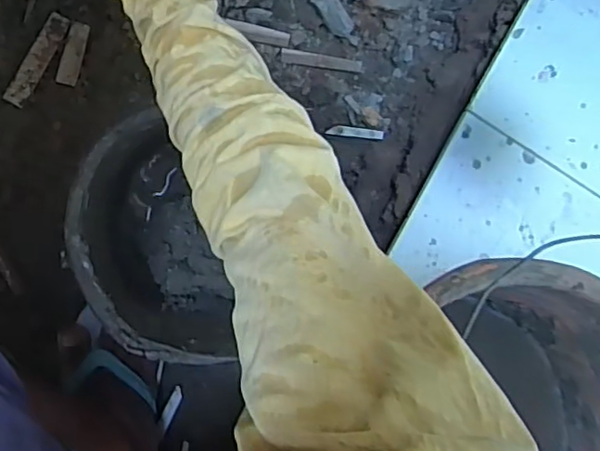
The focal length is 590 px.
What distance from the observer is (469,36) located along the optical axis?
0.728 meters

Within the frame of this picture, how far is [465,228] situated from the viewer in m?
0.622

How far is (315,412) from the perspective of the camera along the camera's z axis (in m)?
0.262

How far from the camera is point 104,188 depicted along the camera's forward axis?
0.573m

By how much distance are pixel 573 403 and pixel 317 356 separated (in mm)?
347

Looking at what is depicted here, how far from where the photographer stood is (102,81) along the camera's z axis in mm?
663

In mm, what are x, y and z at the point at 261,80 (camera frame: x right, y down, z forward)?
(-28, -100, 388)

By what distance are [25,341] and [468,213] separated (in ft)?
1.661

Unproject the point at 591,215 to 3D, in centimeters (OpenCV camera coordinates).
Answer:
(29.4, -1.9, 66.7)

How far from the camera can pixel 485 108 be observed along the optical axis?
0.610 metres

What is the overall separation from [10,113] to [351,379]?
1.740 ft

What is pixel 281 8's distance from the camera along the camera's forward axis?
0.704 metres

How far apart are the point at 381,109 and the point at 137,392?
43.9 cm

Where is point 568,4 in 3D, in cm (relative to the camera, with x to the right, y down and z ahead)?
(27.8, -23.7, 63.4)

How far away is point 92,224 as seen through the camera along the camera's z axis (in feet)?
1.873

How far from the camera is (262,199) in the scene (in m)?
0.341
